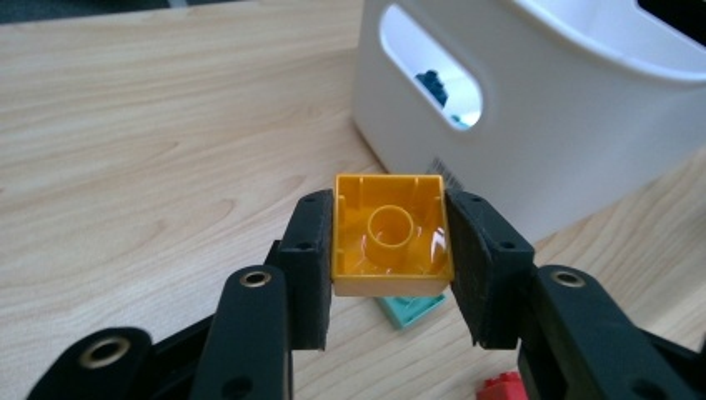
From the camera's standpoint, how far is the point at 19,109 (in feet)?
0.81

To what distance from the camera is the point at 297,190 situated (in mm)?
245

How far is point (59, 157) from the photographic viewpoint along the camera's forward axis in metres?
0.23

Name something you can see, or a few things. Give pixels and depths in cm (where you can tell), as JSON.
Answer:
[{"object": "white bin", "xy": [583, 125], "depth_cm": 12.9}, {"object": "orange brick", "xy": [392, 244]}]

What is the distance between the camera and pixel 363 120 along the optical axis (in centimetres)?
25.9

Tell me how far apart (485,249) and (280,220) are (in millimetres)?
171

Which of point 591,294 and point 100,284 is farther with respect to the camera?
point 100,284

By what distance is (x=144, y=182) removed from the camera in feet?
0.75

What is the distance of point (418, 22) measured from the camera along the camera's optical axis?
17.1 cm

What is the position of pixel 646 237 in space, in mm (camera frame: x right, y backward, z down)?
(223, -272, 28)

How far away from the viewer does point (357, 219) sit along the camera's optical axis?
11.1 centimetres

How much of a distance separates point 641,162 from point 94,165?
0.32 m

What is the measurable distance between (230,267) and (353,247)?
0.13m

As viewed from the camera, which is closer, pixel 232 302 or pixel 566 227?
pixel 232 302

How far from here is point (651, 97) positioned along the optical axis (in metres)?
0.12

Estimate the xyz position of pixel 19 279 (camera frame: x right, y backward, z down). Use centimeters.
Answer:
(-17.2, -18.5, 4.0)

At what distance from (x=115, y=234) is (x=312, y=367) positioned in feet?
0.44
